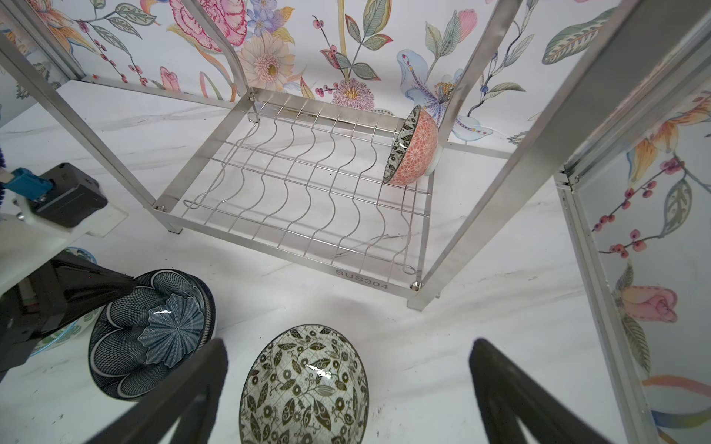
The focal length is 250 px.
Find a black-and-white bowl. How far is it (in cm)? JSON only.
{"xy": [304, 387], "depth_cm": 26.8}
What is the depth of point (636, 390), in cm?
32.7
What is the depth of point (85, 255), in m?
0.314
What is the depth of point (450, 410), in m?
0.279
